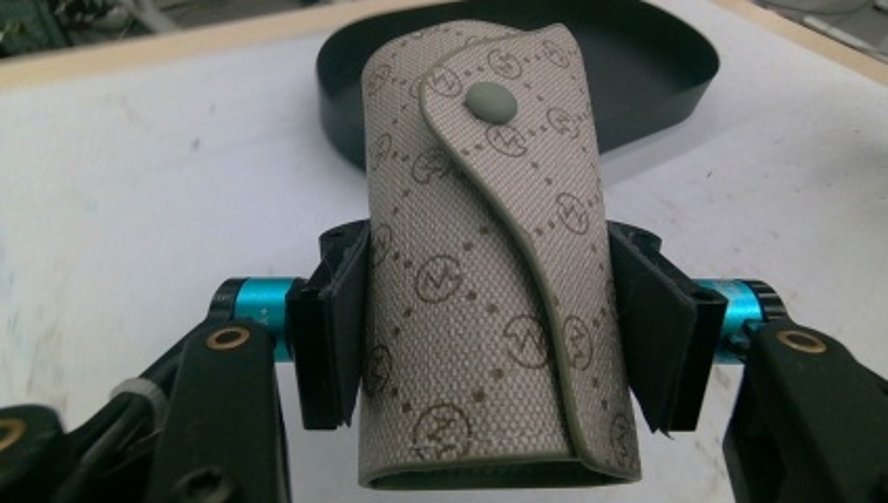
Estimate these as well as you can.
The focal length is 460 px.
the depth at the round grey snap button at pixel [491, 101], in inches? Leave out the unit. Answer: 3.8
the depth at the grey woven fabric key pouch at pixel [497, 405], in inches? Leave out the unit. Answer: 2.9
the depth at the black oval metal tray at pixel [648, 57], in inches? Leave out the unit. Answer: 14.7
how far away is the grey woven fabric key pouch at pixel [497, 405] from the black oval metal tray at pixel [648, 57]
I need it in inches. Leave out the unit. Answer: 15.2
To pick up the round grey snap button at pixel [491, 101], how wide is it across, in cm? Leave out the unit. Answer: 1.1
